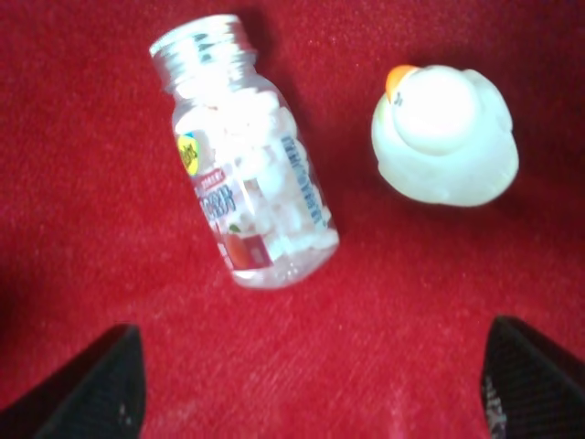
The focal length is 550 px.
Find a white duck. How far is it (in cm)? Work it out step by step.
Location: (445, 136)
Opposite edges: (371, 134), (512, 137)
Size in the image = √((512 − 371)² + (137 − 134)²) = 141 px
Physical size ≈ 4.5 cm
Distance from the camera = focal length × physical size / size in the image = 550 × 4.5 / 141 = 17.6 cm
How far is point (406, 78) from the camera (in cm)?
16.8
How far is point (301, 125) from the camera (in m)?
0.203
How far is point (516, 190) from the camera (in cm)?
20.7
